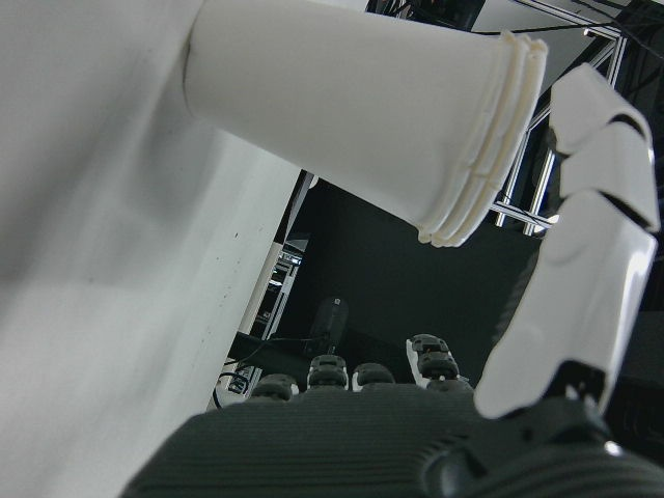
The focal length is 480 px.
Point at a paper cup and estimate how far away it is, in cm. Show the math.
Pixel: (353, 115)
Edges: (185, 92), (518, 147)
Size in the image = sqrt((518 - 185)**2 + (147 - 92)**2) = 338 px
Real size ~ 12.1 cm
Distance = focal length * real size / size in the image = 480 * 12.1 / 338 = 17.2 cm
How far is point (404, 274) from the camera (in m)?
0.681
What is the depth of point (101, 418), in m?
0.215
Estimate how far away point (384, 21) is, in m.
0.166
